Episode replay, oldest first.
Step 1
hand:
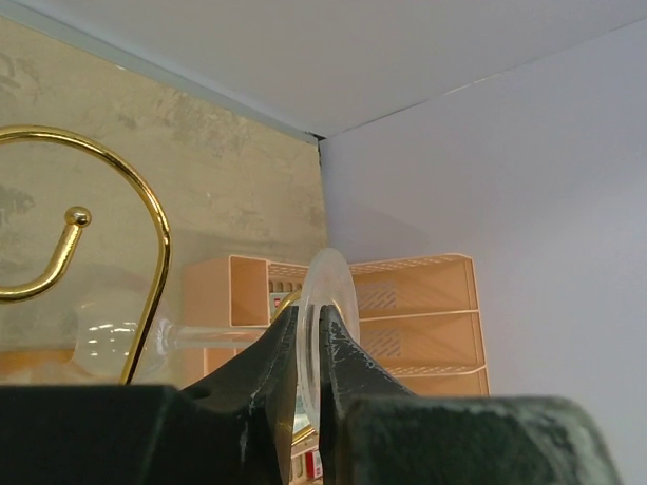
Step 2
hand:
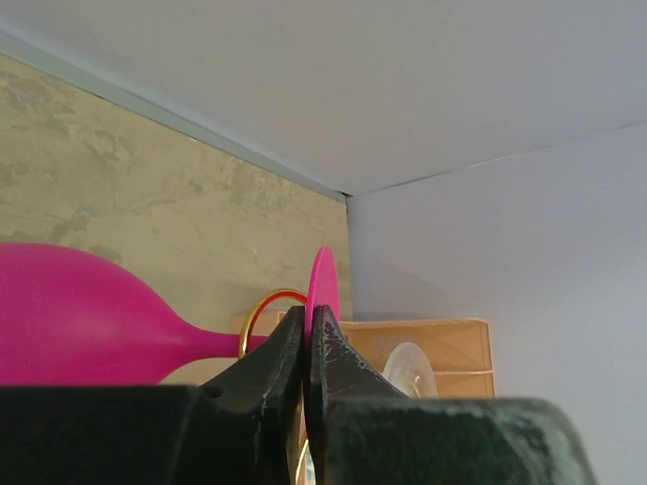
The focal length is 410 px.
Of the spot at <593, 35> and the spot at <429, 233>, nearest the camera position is the spot at <593, 35>.
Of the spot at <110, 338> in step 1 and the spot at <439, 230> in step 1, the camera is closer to the spot at <110, 338> in step 1.
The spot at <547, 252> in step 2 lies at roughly 28 inches from the camera.
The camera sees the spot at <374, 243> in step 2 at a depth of 36 inches.
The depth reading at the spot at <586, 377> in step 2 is 26 inches.
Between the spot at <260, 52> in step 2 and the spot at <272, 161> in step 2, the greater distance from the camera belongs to the spot at <272, 161> in step 2.
